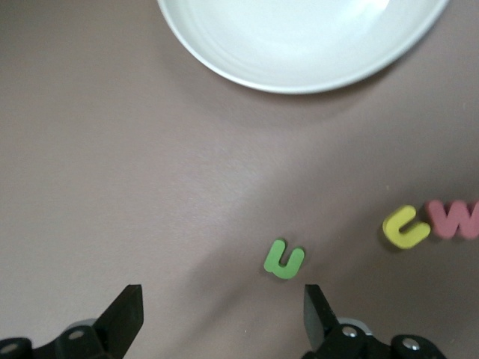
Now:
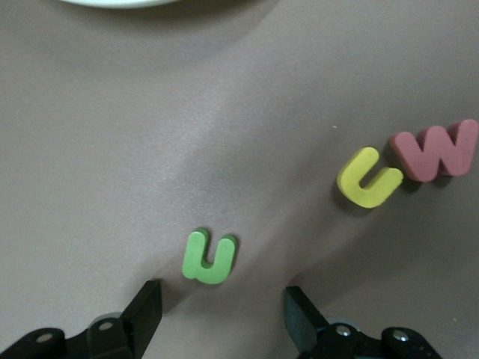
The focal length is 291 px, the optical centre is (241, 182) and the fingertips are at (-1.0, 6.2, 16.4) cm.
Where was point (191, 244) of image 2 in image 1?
[274, 248]
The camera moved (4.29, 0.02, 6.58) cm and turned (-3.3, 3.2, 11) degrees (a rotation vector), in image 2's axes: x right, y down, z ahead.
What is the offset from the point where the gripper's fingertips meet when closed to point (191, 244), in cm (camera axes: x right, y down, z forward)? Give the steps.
Same point in image 1: (274, 248)
Lens distortion: small
Without the rotation = (274, 248) rotated by (3.3, -3.2, -11) degrees = (268, 225)
Shift in x = 268 - 191 = 77 px
Pixels from centre = 268 - 241 = 27 px
Depth = (focal length × move right - pixels from centre × move ahead) / shift = (291 × 4.29 - 27 × 6.58) / 77 = (1248.39 - 177.66) / 77 = 1070.73 / 77 = 13.9 cm
Right of the camera = (x - centre x) × depth / focal length = (191 - 241) × 13.9 / 291 = -2.4 cm
Down from the camera = (y - centre y) × depth / focal length = (244 - 182) × 13.9 / 291 = 3.0 cm
Offset = (right, down, depth) - fingertips = (-2.4, 3.0, 13.9) - (-1.0, 6.2, 16.4) = (-1.4, -3.2, -2.5) cm
Between the fingers? no
